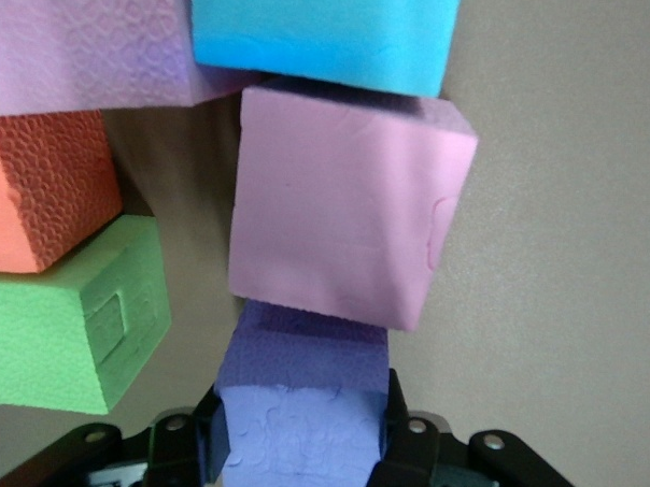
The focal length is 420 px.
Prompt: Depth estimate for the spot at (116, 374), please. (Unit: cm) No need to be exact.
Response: 17

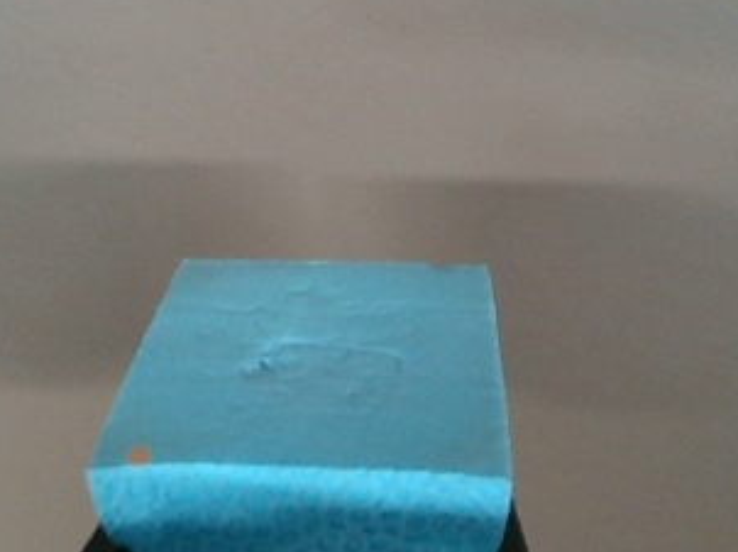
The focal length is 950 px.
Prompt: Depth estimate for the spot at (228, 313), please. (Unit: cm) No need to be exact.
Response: 16

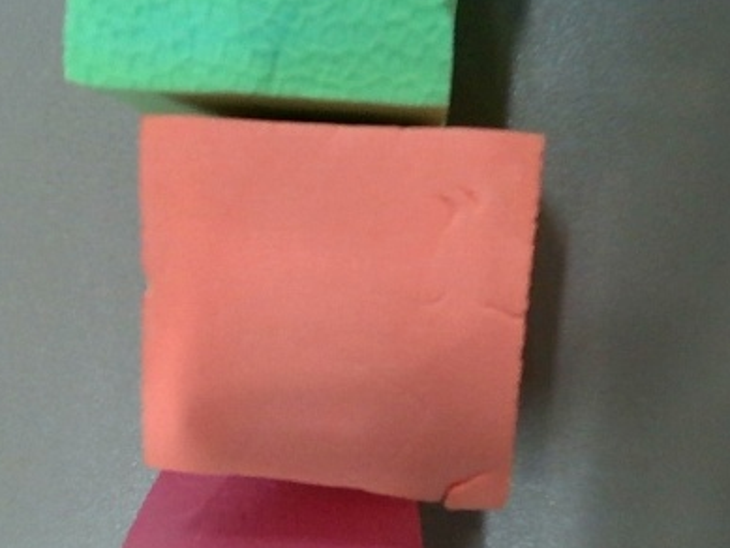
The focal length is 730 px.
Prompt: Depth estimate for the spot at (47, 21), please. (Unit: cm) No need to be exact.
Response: 17

